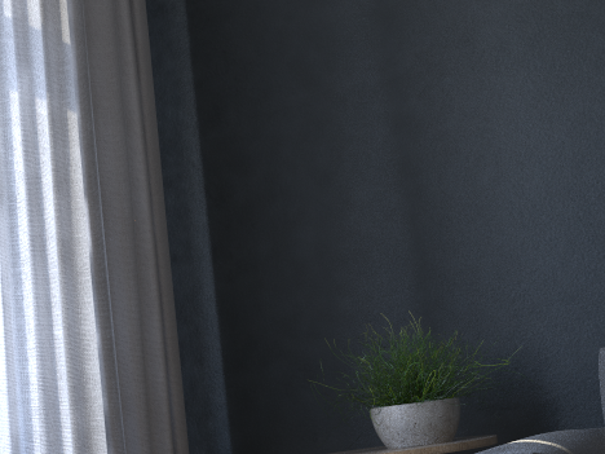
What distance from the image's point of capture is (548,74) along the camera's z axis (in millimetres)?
3361

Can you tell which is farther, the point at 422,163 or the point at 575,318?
the point at 422,163

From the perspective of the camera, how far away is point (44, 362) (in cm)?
280

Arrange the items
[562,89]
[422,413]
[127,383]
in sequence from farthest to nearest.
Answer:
[562,89], [127,383], [422,413]

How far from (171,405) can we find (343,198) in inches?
32.4

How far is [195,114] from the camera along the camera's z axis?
3802mm

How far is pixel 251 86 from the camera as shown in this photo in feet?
12.3

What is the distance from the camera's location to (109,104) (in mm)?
3257

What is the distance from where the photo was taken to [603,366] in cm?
292

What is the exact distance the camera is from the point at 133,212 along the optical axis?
3.30m

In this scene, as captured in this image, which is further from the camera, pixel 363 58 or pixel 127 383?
pixel 363 58

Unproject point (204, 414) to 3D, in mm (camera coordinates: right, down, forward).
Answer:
(-308, 594, 3668)

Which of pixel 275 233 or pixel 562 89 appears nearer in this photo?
pixel 562 89

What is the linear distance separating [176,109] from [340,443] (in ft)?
4.02

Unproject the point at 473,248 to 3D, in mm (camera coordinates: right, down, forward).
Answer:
(509, 65, 3389)

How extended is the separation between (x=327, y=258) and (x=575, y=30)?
1.02m

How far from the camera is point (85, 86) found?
10.3 feet

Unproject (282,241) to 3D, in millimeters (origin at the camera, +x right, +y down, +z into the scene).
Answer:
(-62, 45, 3630)

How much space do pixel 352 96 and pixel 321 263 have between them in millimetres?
533

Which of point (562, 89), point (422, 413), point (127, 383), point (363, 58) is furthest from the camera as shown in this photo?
point (363, 58)

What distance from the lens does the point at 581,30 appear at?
3.34 meters

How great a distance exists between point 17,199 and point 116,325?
55 cm

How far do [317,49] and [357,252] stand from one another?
67 cm
